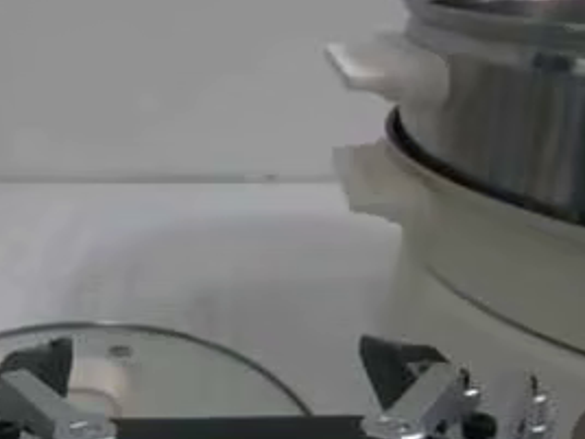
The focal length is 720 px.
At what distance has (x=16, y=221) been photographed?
0.625 m

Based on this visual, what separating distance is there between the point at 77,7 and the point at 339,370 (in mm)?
426

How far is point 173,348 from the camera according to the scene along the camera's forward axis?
0.450m

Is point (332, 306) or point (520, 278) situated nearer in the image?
point (520, 278)

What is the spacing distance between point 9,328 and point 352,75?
296mm

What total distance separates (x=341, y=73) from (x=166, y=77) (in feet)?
1.279

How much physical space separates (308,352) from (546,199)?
0.211 metres

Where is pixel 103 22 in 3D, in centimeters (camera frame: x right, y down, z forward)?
(-18.2, -18.9, 66.3)

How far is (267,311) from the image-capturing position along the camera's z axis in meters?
0.509

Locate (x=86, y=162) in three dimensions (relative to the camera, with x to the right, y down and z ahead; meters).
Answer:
(-0.214, -0.058, 0.718)

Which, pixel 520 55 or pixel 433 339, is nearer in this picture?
pixel 520 55

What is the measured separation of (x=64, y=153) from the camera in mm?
713

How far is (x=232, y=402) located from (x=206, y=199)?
30.7 cm

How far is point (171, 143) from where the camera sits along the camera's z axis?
28.22 inches

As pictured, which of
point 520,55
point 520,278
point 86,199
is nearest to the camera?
point 520,55

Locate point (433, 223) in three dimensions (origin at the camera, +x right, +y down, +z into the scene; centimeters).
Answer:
(6.4, 0.2, 34.9)

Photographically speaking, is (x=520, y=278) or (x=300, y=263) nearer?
(x=520, y=278)

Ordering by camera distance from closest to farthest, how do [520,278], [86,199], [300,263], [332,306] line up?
[520,278] < [332,306] < [300,263] < [86,199]

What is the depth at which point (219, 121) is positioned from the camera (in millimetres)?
712

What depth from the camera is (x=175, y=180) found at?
2.393ft

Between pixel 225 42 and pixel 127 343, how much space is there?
1.118ft

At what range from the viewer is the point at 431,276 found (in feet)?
1.216

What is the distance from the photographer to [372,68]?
1.085 ft
